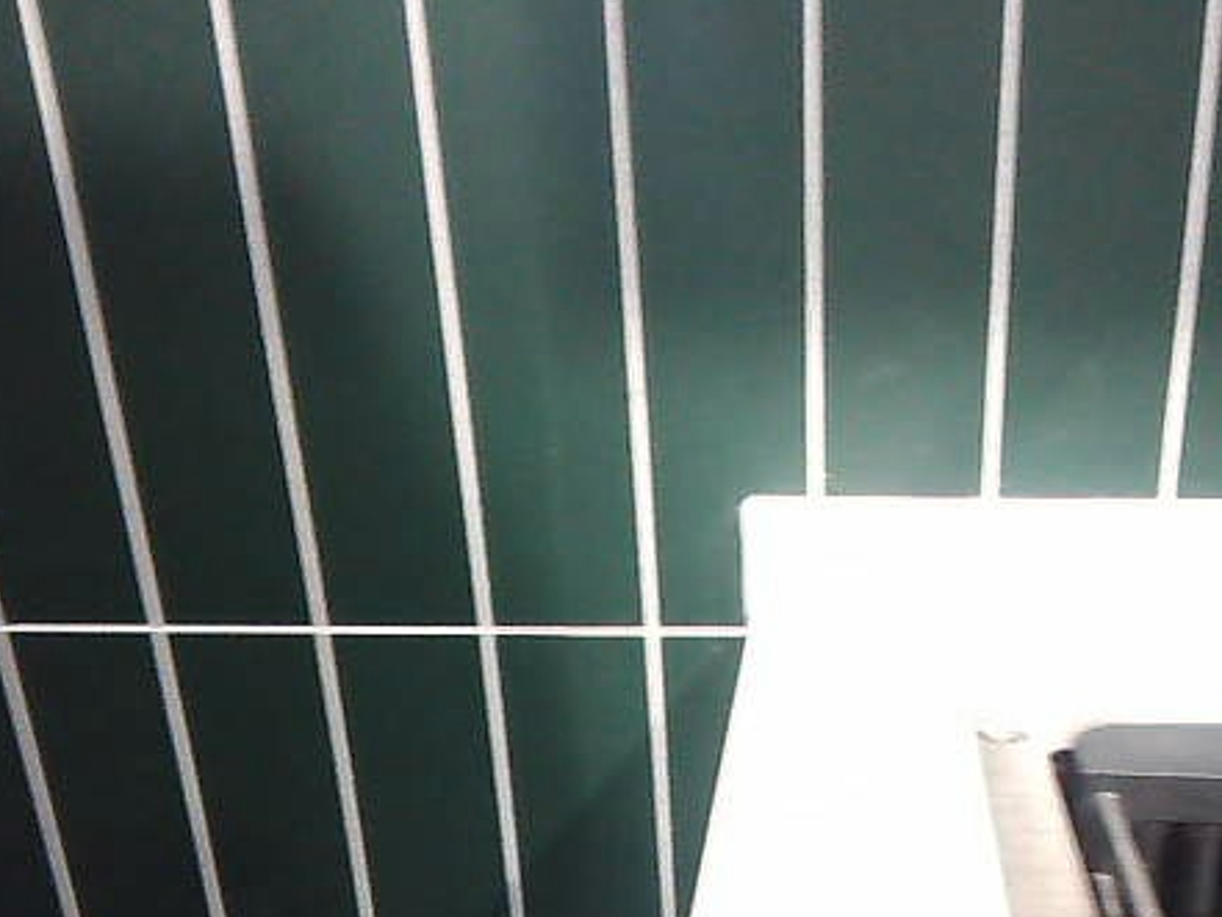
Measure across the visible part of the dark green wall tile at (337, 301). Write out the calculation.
True size ≈ 6.5 cm
Edge pixels: (282, 308), (430, 290)
Size in pixels = √((430 − 282)² + (308 − 290)²) = 149 px
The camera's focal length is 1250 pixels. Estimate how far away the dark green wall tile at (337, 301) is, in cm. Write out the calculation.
Depth = focal length × true size ÷ size in pixels = 1250 × 6.5 ÷ 149 = 54.5 cm
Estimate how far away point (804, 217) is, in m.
0.516
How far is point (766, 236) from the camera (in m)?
0.519
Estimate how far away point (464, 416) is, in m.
0.552
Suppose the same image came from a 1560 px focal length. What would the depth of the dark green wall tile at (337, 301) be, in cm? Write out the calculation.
Depth = focal length × true size ÷ size in pixels = 1560 × 6.5 ÷ 149 = 68.1 cm
